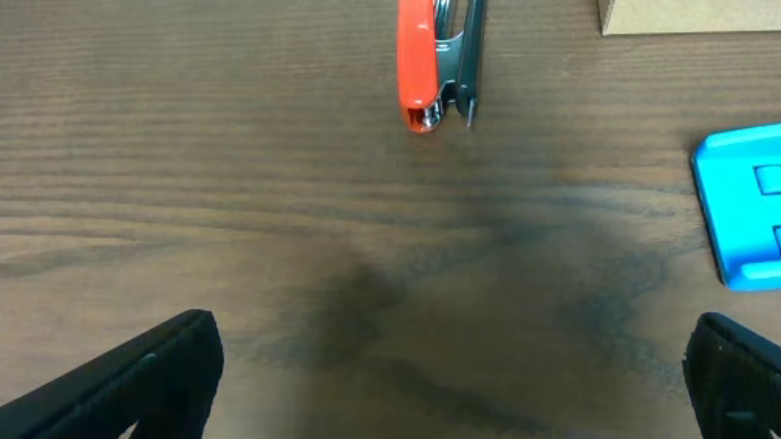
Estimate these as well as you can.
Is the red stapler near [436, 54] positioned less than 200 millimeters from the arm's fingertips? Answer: yes
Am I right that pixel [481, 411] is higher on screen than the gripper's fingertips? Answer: no
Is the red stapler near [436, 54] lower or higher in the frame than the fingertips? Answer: higher
